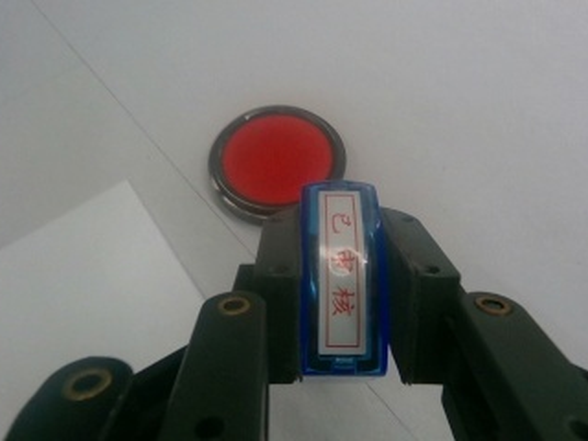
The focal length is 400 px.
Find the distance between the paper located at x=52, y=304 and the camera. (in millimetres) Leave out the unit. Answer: 182
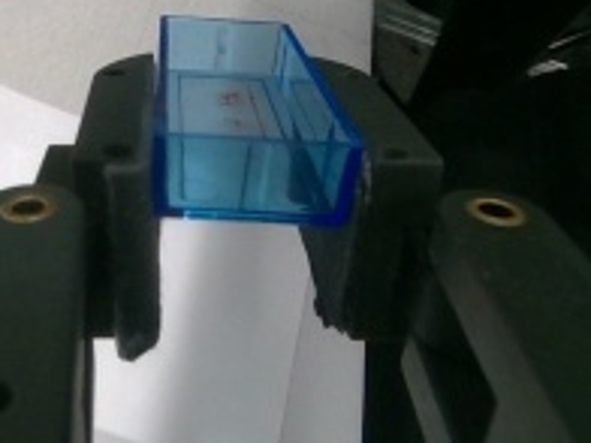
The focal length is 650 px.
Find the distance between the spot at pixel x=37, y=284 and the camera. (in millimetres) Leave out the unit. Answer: 63
